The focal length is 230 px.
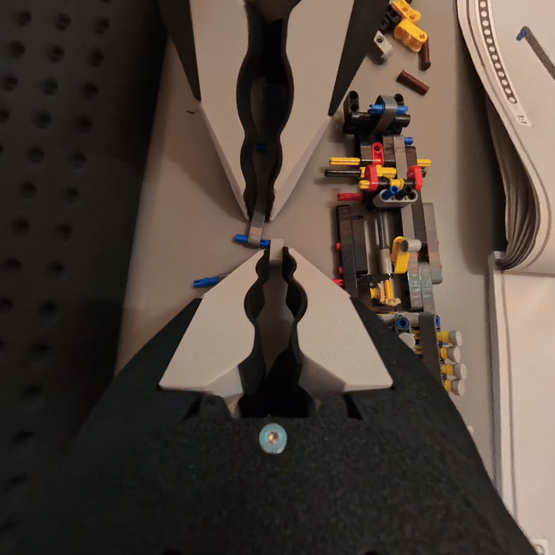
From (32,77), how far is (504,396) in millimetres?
345

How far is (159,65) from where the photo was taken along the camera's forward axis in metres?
0.16

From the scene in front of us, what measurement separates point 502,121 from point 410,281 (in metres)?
0.12

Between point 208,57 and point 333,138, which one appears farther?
point 333,138

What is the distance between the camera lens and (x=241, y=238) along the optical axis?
14.9 centimetres

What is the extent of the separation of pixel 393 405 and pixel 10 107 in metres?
0.24

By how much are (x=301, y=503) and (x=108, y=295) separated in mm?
143

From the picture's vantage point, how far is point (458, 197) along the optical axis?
0.16 meters

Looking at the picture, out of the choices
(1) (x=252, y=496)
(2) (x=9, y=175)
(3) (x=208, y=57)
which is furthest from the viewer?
(2) (x=9, y=175)

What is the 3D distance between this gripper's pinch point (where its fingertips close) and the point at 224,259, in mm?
34

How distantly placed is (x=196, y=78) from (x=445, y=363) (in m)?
0.18

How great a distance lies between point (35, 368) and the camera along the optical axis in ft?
0.40

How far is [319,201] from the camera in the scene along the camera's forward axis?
0.16 meters

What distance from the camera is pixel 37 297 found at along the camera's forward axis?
125mm

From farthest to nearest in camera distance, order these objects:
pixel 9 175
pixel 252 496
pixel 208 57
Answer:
pixel 9 175 → pixel 208 57 → pixel 252 496

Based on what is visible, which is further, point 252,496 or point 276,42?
point 276,42

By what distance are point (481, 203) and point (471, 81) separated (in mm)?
93

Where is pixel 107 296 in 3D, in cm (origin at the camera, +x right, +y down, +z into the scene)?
(-9.9, 1.1, 13.6)

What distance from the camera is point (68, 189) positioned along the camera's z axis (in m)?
0.13

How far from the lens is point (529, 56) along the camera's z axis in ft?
0.56

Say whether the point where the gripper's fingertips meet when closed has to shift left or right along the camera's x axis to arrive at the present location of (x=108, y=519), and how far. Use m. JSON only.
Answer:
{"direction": "left", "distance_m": 0.028}

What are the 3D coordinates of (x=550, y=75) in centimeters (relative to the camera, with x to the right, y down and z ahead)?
(19.9, -14.8, 17.0)

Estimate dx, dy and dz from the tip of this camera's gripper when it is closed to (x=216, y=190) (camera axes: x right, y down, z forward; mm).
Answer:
(-40, -44, 5)

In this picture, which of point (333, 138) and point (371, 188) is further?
point (333, 138)

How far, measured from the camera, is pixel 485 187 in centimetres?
16.4

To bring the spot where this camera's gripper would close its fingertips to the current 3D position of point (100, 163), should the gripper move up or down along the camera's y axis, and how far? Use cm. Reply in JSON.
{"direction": "up", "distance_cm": 5.1}

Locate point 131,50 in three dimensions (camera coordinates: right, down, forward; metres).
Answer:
(-0.090, -0.141, 0.145)
